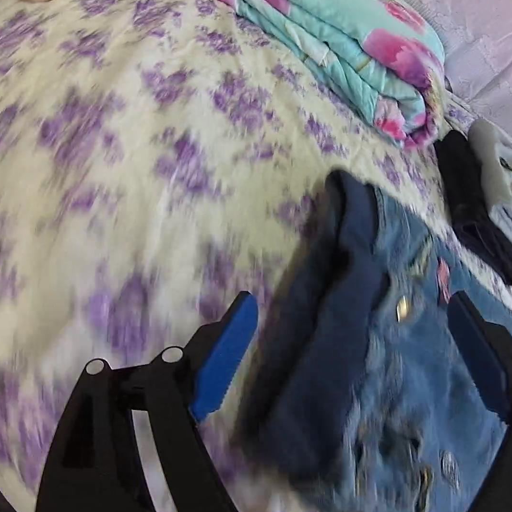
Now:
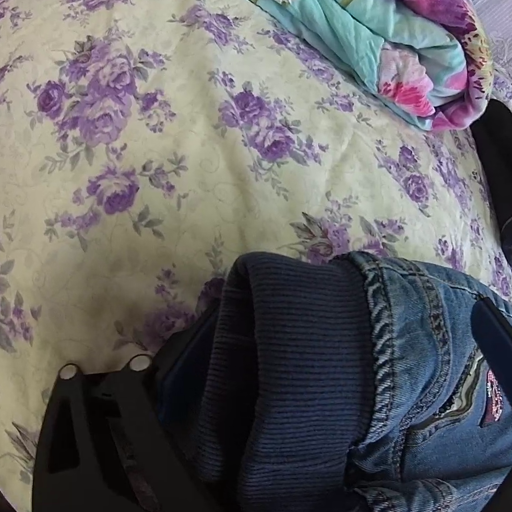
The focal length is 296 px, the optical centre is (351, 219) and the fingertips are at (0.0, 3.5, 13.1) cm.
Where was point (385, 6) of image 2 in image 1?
[380, 73]
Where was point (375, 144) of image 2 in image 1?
[372, 153]
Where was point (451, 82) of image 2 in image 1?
[416, 119]
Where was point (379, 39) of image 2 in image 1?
[375, 92]
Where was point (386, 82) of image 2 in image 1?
[378, 118]
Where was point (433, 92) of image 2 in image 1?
[405, 124]
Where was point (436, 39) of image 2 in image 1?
[408, 93]
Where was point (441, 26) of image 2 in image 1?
[411, 85]
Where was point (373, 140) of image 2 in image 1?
[370, 151]
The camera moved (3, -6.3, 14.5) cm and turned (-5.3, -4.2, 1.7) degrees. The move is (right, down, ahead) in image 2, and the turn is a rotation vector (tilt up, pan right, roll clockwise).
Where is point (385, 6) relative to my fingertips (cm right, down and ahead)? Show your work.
Match in image 1: (380, 73)
Lens distortion: too large to triangulate
Depth ≈ 17.0 cm
Right of the camera ≈ 2.4 cm
Down from the camera ≈ -15.2 cm
Offset = (right, down, depth) − fingertips = (2.4, -15.2, 17.0) − (0.0, 3.5, 13.1) = (2.4, -18.7, 3.9) cm
Between the fingers? no
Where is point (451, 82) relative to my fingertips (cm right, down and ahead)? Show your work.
Match in image 1: (416, 119)
Lens distortion: too large to triangulate
Depth ≈ 19.9 cm
Right of the camera ≈ 7.6 cm
Down from the camera ≈ -10.5 cm
Offset = (right, down, depth) − fingertips = (7.6, -10.5, 19.9) − (0.0, 3.5, 13.1) = (7.6, -14.0, 6.8) cm
Between the fingers? no
